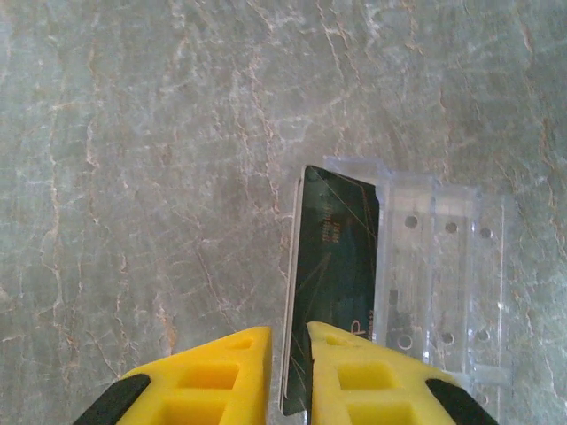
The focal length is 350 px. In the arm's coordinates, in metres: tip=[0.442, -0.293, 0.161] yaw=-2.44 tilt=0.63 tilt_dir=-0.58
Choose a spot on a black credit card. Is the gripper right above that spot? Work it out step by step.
Black credit card: pixel (337, 266)
Where the gripper would land: (302, 324)
Error right in the image ≈ 0.012 m
Error up in the image ≈ 0.020 m
Image right, in the arm's axes = (cos(yaw), sin(yaw)) = (cos(-2.44), sin(-2.44)) = (-0.764, -0.645)
Image up, in the arm's axes = (-sin(yaw), cos(yaw)) = (0.645, -0.764)
Move = error right × image right + error up × image up = 0.012 × (-0.764, -0.645) + 0.020 × (0.645, -0.764) = (0.004, -0.023) m
Target = tip + move = (0.442, -0.293) + (0.004, -0.023) = (0.446, -0.316) m
Length of the move = √(0.004² + (-0.023)²) = 0.023 m
Lined up (within 0.02 m)? 0.023 ≥ 0.02, so no
